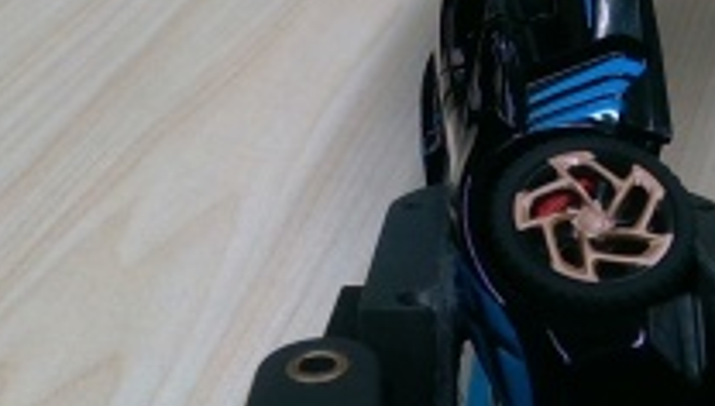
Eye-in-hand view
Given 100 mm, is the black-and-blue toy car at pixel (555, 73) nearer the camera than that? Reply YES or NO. YES
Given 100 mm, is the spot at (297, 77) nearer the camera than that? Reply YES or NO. NO
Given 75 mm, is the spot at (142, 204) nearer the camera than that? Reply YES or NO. NO
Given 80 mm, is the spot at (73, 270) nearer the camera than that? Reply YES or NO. NO
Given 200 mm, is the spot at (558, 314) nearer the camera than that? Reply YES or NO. YES
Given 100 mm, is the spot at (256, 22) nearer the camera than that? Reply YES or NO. NO
